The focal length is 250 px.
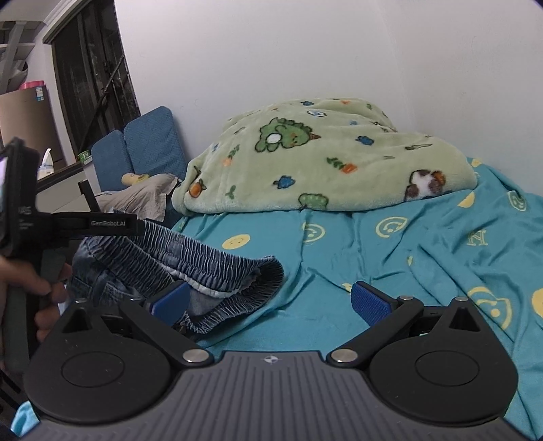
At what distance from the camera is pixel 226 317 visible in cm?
28.3

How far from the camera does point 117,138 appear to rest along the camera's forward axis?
122.8 centimetres

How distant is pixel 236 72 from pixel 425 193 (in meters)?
1.068

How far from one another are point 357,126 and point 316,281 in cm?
58.2

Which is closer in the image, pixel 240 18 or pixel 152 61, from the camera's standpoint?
pixel 240 18

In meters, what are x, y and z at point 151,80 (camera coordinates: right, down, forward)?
(-0.693, -0.810, 1.163)

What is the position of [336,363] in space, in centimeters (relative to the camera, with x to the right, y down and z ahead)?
(1.6, 3.5, 5.4)

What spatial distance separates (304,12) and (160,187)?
3.547 feet

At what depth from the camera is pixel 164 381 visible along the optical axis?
0.145ft

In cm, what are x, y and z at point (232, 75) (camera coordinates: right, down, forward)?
(-20.5, -73.6, 111.1)

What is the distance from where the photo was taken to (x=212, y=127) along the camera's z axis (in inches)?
48.86

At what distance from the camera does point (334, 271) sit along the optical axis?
372 mm

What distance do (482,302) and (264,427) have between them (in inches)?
11.70

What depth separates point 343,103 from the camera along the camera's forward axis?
96.5 cm

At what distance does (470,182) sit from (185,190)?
0.783 metres

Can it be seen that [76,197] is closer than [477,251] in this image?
No

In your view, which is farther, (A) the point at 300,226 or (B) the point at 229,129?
(B) the point at 229,129

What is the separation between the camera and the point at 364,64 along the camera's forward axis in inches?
38.91

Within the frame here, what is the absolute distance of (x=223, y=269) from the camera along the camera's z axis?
28.2 cm

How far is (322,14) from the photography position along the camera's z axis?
0.904 meters

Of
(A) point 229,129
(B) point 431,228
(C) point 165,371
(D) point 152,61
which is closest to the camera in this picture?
(C) point 165,371

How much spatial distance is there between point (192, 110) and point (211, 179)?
2.312 ft

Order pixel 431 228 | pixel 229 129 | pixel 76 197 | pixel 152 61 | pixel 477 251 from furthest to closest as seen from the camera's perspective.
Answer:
pixel 152 61, pixel 229 129, pixel 76 197, pixel 431 228, pixel 477 251
